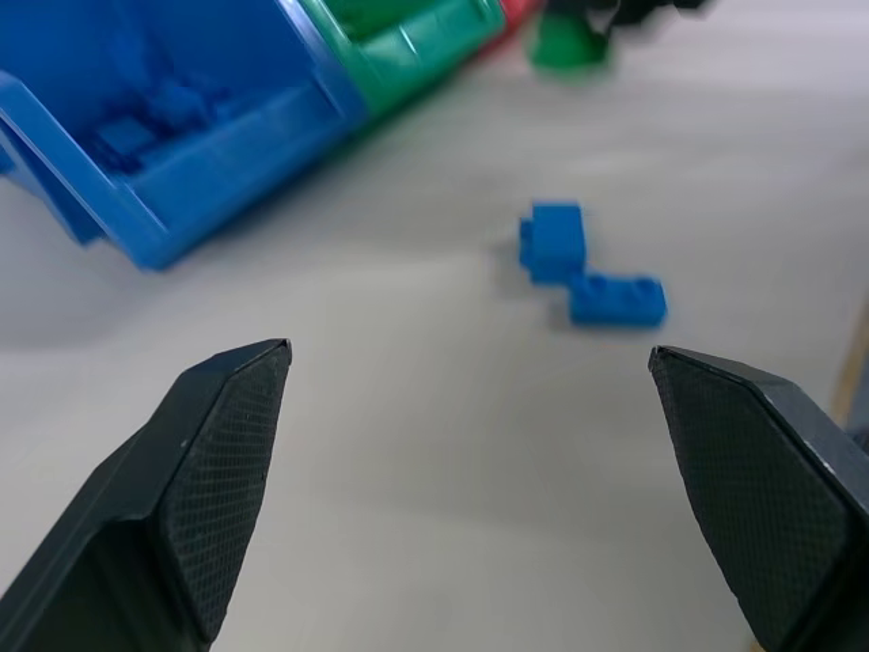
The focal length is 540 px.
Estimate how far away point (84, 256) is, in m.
0.238
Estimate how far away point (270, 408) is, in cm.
9.0
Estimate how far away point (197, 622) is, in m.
0.063
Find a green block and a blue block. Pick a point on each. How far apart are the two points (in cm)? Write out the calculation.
Green block: pixel (397, 46), depth ≈ 27.2 cm
Blue block: pixel (602, 299), depth ≈ 18.4 cm
Gap across the image ≈ 15.5 cm
Depth gap = 27.2 − 18.4 = 8.8 cm
Distance = √(gap across the image² + depth gap²) = √(15.5² + 8.8²) = 17.8 cm
